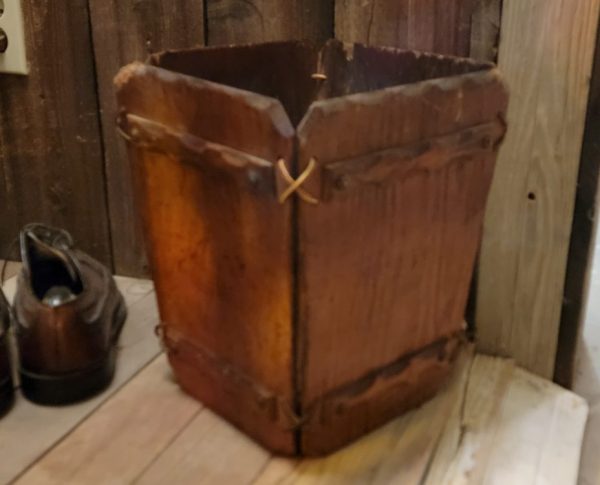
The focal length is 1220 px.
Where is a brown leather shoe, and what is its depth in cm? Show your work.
Location: (64, 318)
Edge pixels: (54, 228), (72, 400)
Apparent span = sqrt((72 - 54)**2 + (400 - 228)**2) = 173 px
Real span ~ 15.4 cm
Distance = focal length * real span / apparent span = 1220 * 15.4 / 173 = 108.6 cm
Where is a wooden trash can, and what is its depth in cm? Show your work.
Location: (310, 227)
Edge pixels: (307, 44), (316, 452)
Apparent span = sqrt((316 - 307)**2 + (452 - 44)**2) = 408 px
Real span ~ 33.2 cm
Distance = focal length * real span / apparent span = 1220 * 33.2 / 408 = 99.3 cm
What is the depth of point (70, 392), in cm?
108.9
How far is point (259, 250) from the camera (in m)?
0.957
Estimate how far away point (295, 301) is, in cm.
95.3
